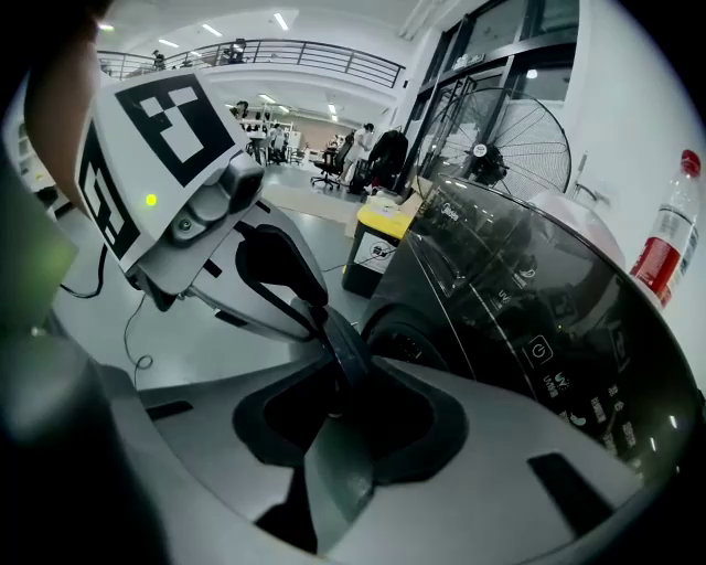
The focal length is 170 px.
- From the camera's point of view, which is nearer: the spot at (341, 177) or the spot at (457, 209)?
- The spot at (457, 209).
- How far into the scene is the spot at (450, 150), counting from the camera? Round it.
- 1.51 metres.
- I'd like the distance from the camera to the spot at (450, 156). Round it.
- 1.51 metres.
